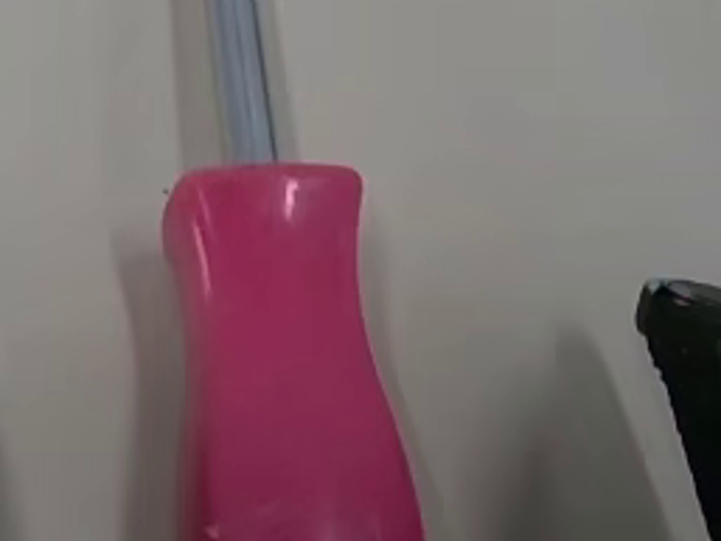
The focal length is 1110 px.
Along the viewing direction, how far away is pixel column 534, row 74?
0.127 m
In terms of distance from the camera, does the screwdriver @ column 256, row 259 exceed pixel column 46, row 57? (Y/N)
N
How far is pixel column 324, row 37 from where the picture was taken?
0.124 m
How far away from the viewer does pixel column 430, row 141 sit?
0.121 m
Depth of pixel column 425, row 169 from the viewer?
0.119 m
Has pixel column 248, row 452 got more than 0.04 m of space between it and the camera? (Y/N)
Y
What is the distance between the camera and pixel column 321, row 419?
0.091 m
